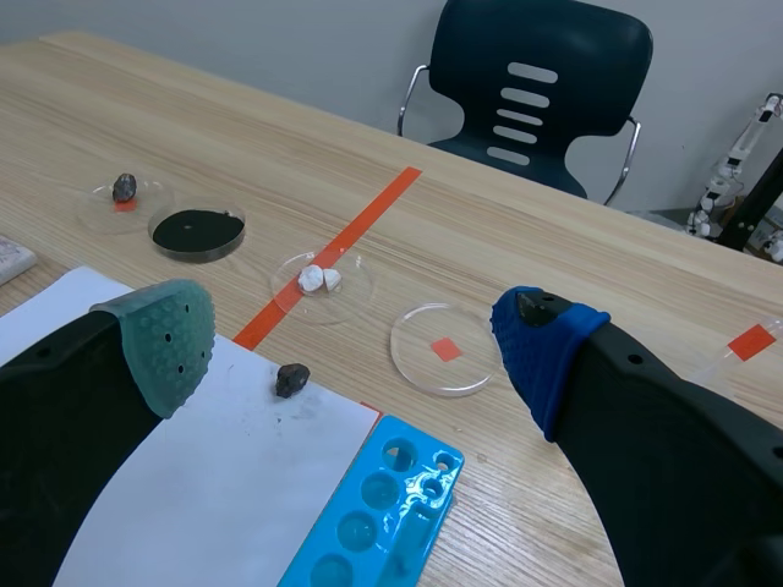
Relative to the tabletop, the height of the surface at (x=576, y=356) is 0.24 m.
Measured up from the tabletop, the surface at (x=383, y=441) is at 0.07 m.
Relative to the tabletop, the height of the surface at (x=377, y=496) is 0.07 m.
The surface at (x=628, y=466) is 0.24 m above the tabletop.
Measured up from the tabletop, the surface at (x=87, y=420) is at 0.23 m.
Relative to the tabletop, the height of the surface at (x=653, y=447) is 0.24 m.
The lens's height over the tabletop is 0.31 m.
